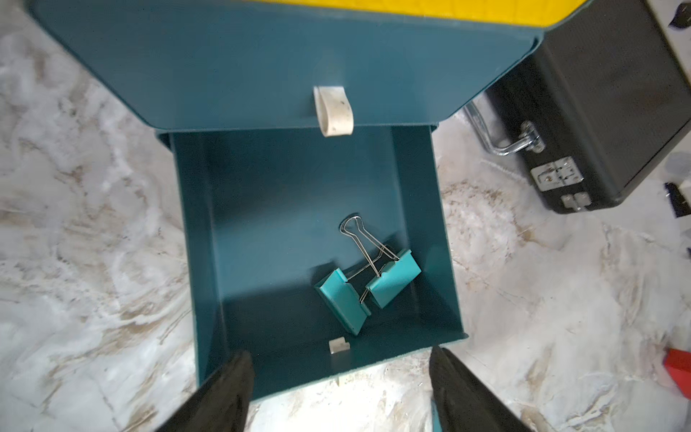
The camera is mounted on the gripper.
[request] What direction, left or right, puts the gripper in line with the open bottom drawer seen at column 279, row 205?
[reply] left
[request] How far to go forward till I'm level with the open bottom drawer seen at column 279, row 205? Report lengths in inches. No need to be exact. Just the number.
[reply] 5
